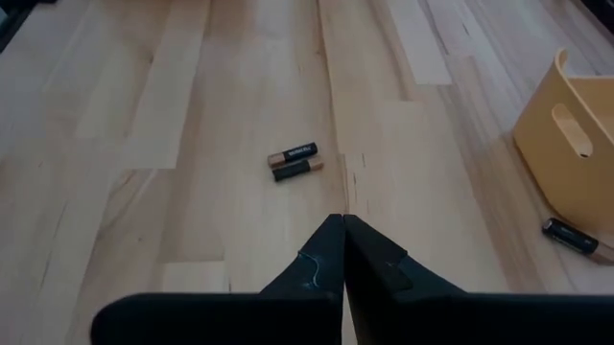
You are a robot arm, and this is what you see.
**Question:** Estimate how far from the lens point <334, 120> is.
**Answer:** About 296 millimeters.

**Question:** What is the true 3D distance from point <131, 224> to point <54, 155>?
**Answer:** About 100 millimeters.

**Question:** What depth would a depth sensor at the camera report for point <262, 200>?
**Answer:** About 247 millimeters.

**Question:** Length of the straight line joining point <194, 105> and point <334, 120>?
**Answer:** About 133 millimeters.

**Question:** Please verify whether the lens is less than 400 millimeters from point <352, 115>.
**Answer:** Yes.

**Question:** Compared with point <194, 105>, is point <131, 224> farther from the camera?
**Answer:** No.

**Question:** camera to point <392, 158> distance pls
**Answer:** About 277 millimeters.

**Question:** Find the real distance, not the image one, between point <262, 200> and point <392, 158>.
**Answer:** About 120 millimeters.

